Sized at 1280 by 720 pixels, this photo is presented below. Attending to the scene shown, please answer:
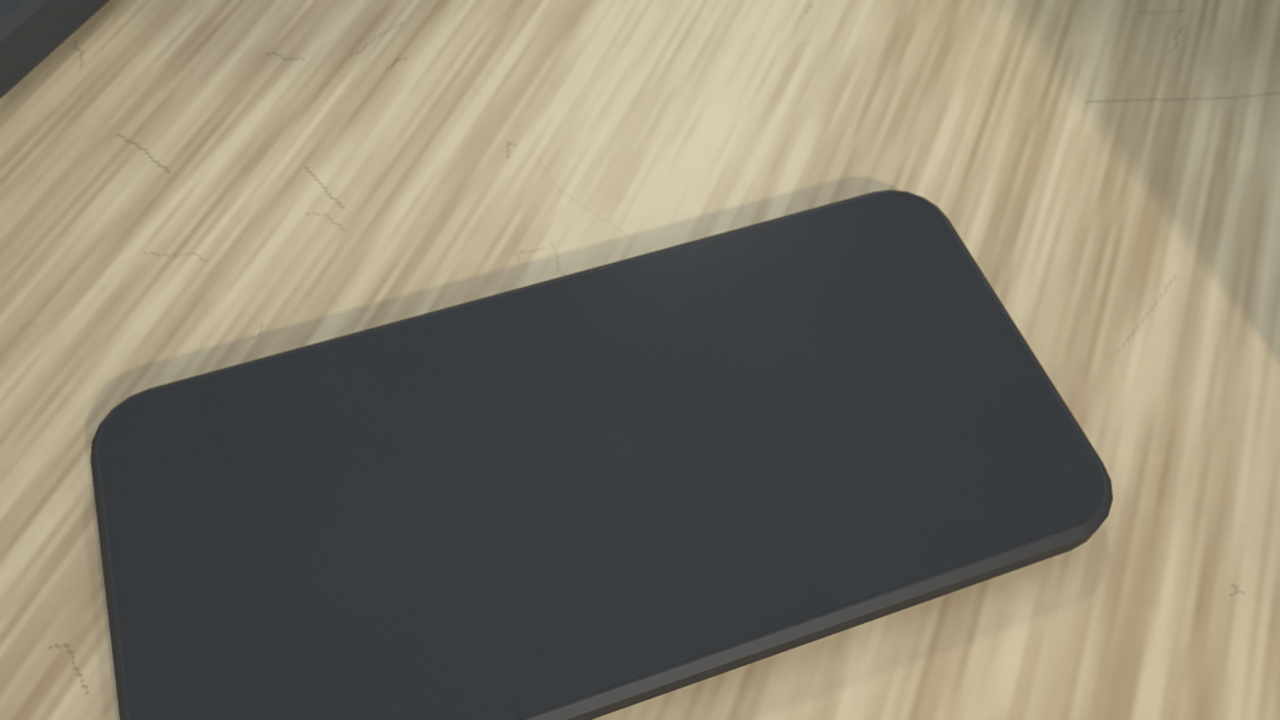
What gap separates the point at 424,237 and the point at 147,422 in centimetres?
6.3

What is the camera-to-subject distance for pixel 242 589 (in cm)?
17.7

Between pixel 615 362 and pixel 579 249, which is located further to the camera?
pixel 579 249

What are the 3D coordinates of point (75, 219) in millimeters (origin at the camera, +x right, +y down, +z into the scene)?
(-112, -28, 225)

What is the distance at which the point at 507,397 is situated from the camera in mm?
196

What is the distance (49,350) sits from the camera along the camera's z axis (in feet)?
0.685

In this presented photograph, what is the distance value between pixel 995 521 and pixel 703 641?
0.172 feet

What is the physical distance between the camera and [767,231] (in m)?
0.216

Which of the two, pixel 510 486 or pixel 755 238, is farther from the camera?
pixel 755 238

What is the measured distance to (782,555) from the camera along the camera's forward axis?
0.181 meters

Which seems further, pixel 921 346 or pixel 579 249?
pixel 579 249

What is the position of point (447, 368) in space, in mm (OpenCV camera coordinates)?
(-34, 1, 199)

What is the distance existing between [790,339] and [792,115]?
0.209 ft

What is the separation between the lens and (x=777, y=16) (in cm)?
26.0

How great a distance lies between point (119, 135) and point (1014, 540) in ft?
0.632

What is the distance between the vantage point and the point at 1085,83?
251mm

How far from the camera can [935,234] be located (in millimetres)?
217

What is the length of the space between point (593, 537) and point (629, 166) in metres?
0.087

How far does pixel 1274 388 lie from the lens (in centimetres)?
21.0

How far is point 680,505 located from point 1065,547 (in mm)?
64

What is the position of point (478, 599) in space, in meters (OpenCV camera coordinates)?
(-0.025, 0.037, 0.177)
